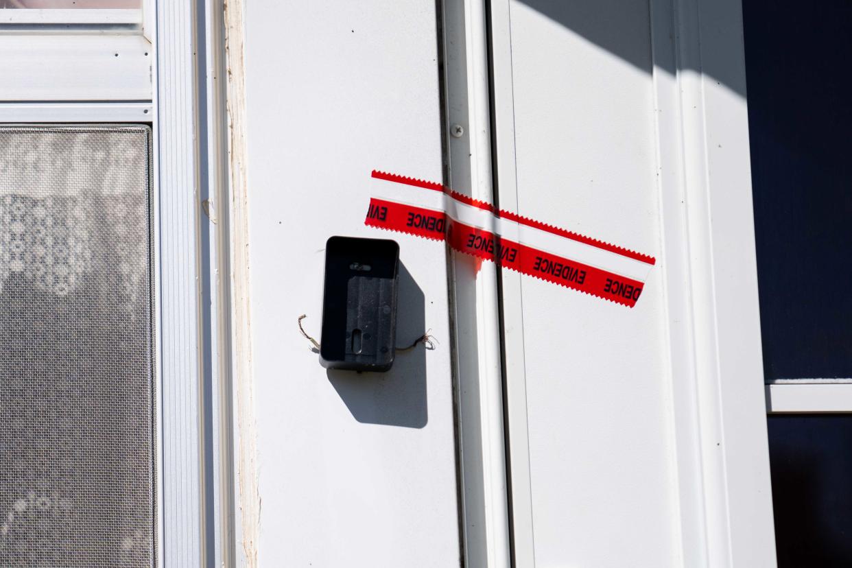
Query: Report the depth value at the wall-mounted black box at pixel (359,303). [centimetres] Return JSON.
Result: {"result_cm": 104.7}
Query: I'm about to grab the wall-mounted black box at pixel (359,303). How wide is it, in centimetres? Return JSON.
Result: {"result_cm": 6.5}
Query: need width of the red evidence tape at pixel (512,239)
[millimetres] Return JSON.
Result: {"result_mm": 50}
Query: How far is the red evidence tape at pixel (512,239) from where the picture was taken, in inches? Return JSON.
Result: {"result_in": 44.2}
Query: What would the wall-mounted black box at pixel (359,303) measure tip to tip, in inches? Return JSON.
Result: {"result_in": 4.7}
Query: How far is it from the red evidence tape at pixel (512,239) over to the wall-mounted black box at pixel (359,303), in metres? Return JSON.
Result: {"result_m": 0.174}
